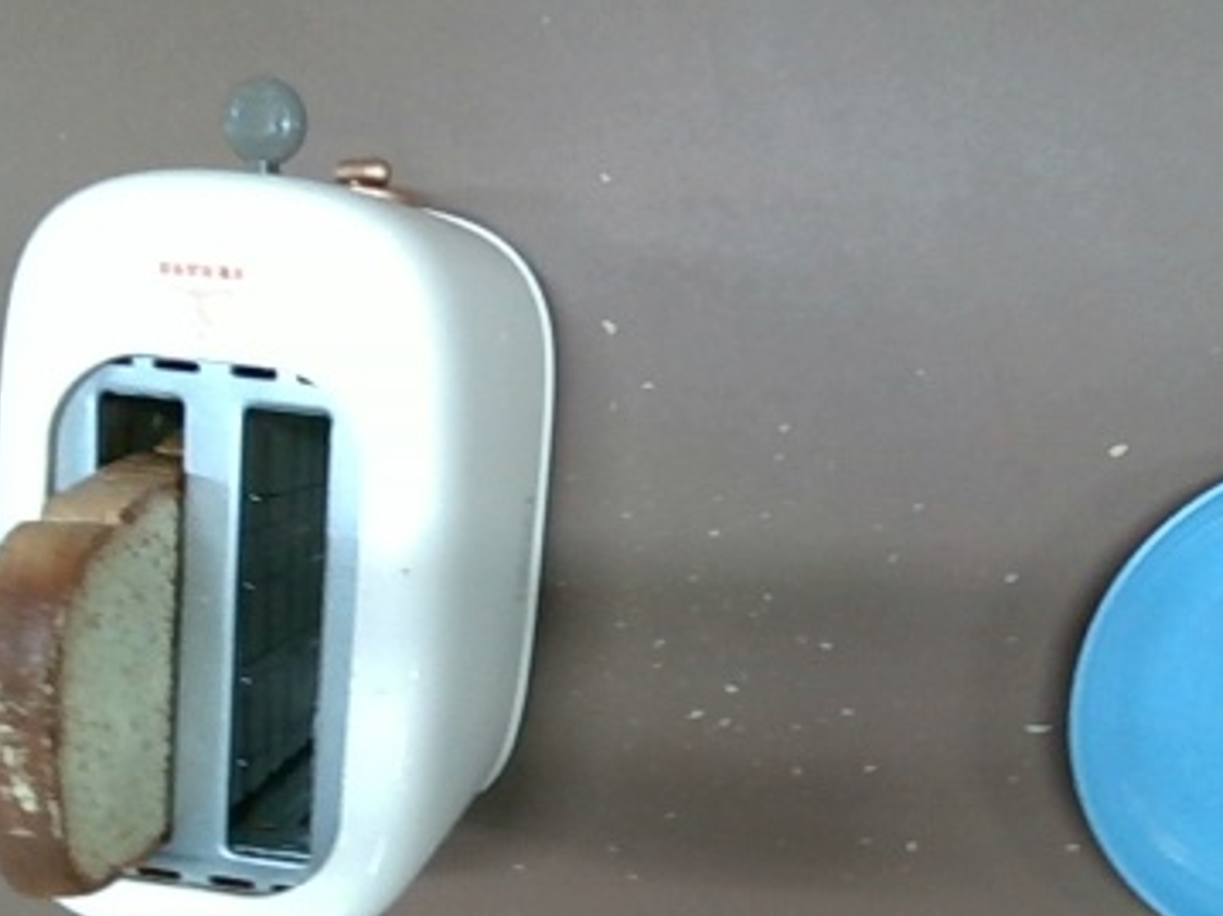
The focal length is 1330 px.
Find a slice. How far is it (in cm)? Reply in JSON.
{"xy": [73, 686], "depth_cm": 30.9}
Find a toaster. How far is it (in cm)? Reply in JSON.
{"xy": [338, 345], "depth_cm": 34.5}
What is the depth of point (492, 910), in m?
0.545
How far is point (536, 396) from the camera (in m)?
0.464
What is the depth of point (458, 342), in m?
0.362
